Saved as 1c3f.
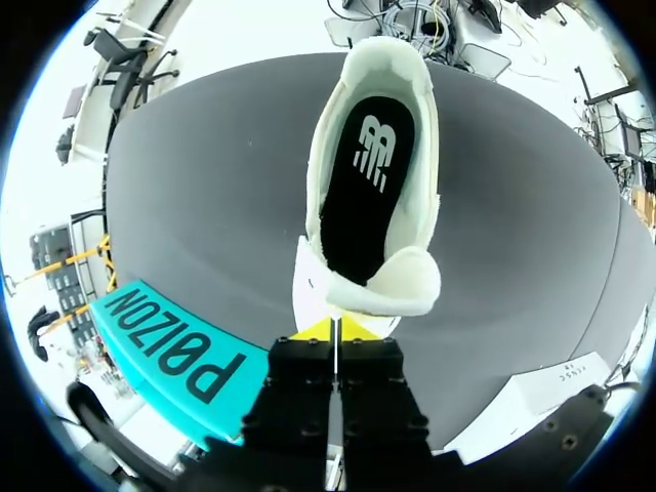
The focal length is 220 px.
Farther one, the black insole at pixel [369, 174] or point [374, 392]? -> The black insole at pixel [369, 174]
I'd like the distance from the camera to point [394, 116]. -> Approx. 13.9 centimetres
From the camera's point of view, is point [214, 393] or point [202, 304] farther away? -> Point [202, 304]
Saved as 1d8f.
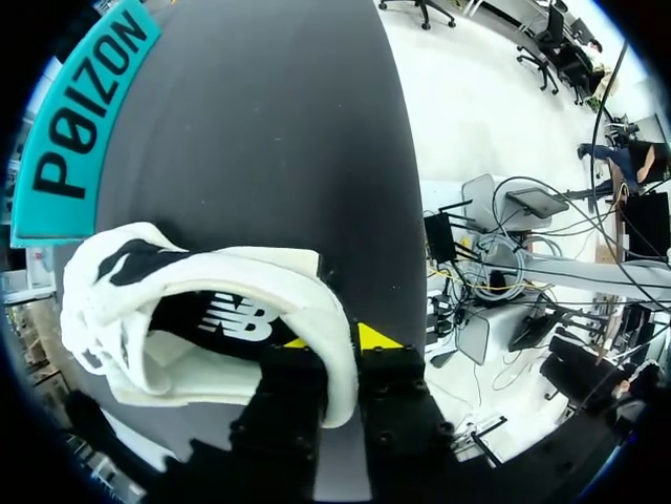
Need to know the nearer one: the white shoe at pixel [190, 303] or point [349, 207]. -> The white shoe at pixel [190, 303]
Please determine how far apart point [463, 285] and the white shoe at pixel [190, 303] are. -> Approx. 95.9 centimetres
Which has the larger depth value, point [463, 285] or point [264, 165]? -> Point [463, 285]
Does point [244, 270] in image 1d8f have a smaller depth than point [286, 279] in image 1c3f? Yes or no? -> Yes
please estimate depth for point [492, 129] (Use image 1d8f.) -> Approx. 100.1 centimetres
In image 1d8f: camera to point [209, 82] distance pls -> Approx. 16.4 centimetres
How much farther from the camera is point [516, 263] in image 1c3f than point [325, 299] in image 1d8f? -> 8.8 centimetres
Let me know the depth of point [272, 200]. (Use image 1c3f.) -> Approx. 23.1 centimetres
